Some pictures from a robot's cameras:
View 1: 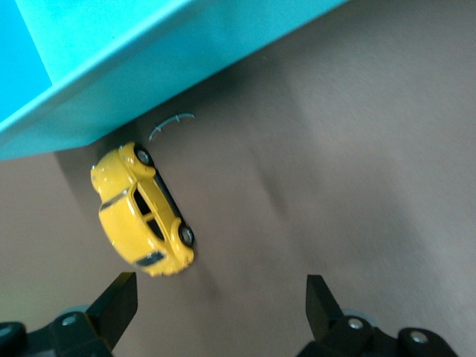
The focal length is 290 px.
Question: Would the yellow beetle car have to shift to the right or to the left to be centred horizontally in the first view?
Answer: right

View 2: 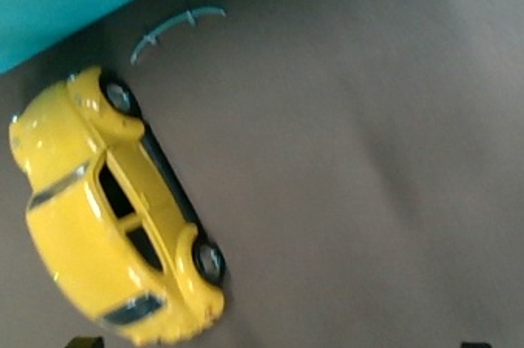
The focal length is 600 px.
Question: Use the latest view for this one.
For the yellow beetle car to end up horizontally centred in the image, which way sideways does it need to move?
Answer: right

